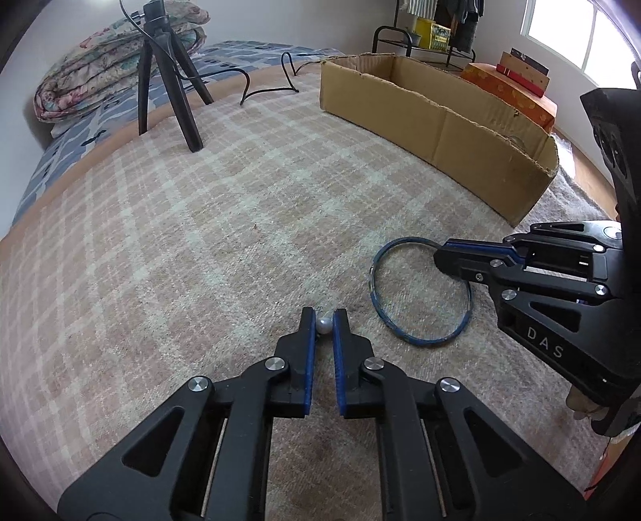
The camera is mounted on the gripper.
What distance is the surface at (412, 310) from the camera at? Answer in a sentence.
The surface at (412, 310) lies at roughly 13.1 cm from the camera.
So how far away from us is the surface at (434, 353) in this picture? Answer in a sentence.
The distance between the lens and the surface at (434, 353) is 11.7 cm.
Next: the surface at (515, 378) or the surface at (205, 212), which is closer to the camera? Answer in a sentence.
Between the surface at (515, 378) and the surface at (205, 212), the one that comes first in depth is the surface at (515, 378).
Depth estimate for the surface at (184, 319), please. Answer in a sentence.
From the lens, the surface at (184, 319) is about 12.3 cm away.
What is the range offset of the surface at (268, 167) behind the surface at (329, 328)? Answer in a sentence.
Relative to the camera, the surface at (268, 167) is deeper than the surface at (329, 328) by 7.5 cm.
